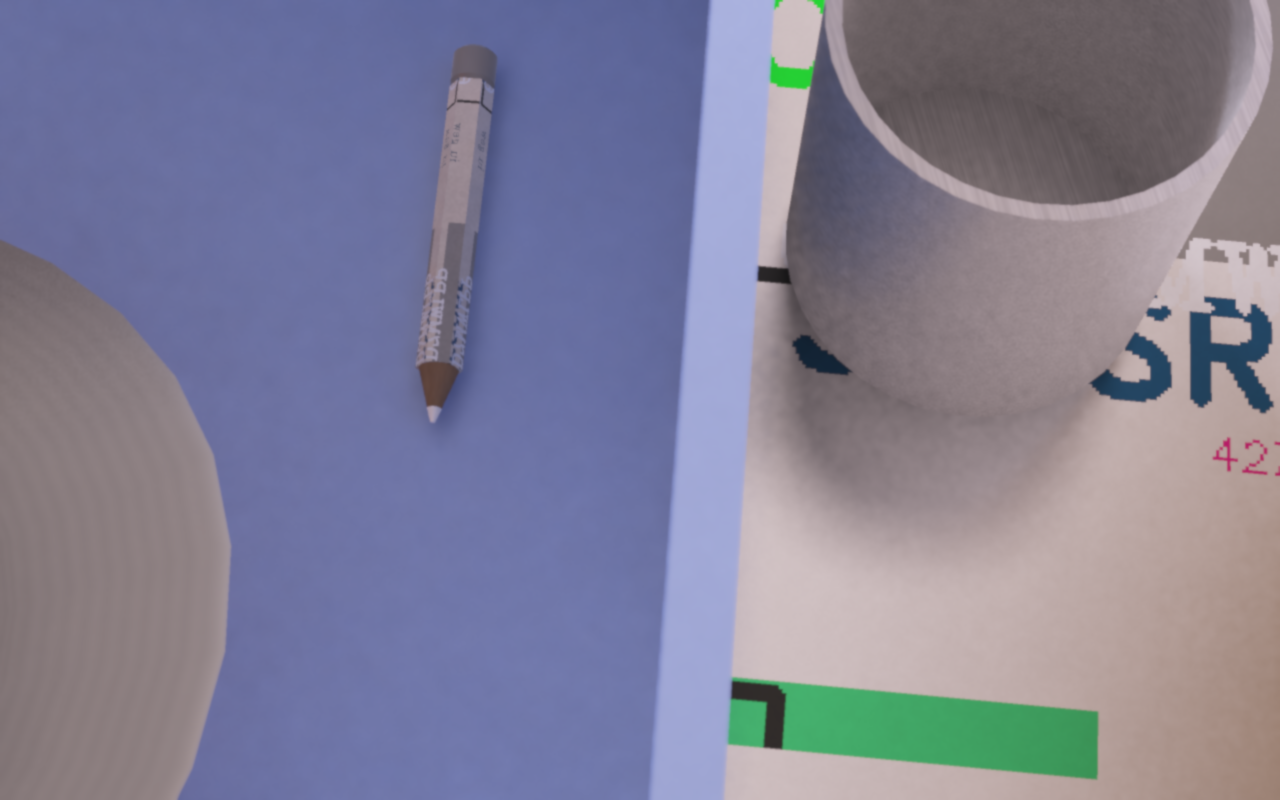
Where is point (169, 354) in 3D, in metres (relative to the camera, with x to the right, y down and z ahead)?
(-0.099, -0.010, 0.457)

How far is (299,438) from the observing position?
45.0 centimetres

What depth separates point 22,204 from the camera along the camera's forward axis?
470 millimetres

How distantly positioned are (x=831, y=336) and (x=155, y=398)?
16.5 centimetres

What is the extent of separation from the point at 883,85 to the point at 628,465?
0.10 meters

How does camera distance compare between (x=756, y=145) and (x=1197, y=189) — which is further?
(x=1197, y=189)

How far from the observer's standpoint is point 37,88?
1.577ft

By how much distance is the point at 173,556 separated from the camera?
318mm

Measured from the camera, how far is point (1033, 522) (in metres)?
0.45

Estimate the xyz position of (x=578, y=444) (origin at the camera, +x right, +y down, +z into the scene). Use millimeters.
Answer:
(-13, 9, 451)

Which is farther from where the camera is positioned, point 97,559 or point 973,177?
point 973,177

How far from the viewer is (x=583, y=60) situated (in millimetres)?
486

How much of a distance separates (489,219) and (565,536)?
0.07 m

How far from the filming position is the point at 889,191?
388mm

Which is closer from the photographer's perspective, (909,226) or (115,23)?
(909,226)

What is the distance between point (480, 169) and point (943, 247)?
0.390ft

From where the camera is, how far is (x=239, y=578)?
0.44 m
